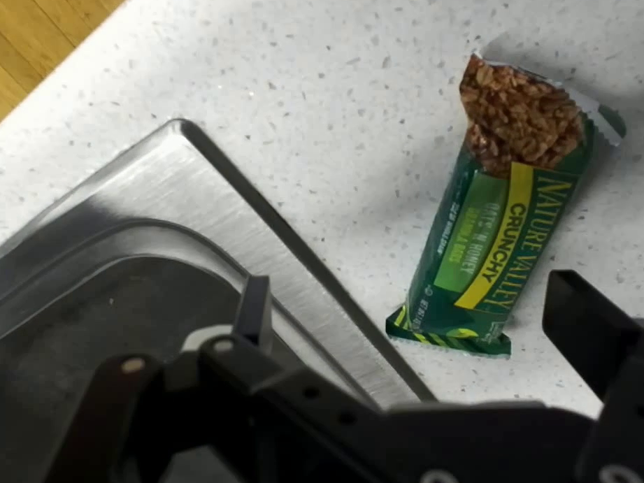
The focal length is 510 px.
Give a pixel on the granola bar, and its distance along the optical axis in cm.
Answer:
(493, 214), 19.1 cm

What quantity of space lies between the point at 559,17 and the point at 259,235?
0.474 ft

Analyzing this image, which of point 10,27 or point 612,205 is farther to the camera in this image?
point 10,27

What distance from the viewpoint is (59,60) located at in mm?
1107

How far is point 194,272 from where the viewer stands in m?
0.270

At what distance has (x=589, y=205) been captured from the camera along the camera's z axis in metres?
0.208

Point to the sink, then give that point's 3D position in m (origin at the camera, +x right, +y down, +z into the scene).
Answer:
[153, 185], at (-0.075, -0.025, 0.225)

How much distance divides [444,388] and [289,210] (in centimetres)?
13.1

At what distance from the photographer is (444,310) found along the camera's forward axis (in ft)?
0.713

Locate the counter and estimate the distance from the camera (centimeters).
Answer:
(308, 115), 20.2 centimeters

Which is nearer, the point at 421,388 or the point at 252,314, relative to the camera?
the point at 252,314

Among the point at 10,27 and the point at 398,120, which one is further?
the point at 10,27

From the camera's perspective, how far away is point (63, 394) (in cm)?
48.6

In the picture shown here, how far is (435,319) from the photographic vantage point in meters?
0.221

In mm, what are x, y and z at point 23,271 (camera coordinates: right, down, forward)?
(-155, 16, 262)

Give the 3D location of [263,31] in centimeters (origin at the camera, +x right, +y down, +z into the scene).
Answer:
(-2.1, -7.7, 18.6)

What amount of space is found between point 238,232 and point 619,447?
0.182 meters

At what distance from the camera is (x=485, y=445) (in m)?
0.085

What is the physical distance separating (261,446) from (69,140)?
0.584 feet

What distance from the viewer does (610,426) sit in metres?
0.081
